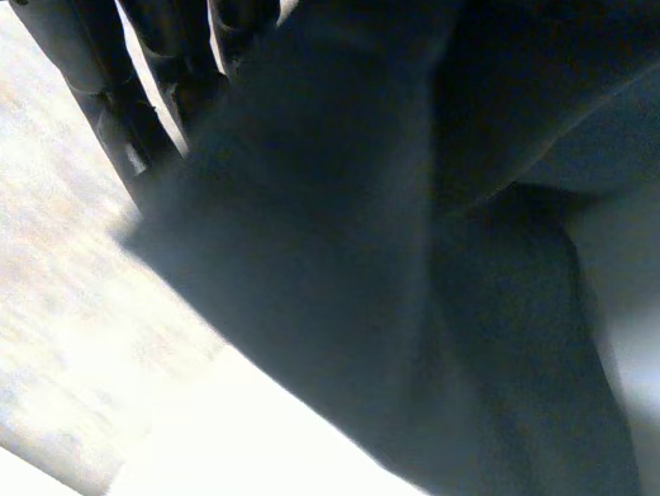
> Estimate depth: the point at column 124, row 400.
Approximately 24.2 inches.
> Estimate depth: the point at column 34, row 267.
Approximately 22.2 inches.
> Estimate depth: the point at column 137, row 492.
Approximately 21.3 inches.
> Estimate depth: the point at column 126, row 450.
Approximately 24.5 inches.
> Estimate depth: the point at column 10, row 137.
Approximately 21.2 inches.
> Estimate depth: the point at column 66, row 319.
Approximately 22.9 inches.
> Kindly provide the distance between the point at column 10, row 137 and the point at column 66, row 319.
Approximately 8.5 inches.
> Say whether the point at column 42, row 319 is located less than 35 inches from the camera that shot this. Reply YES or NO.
YES.
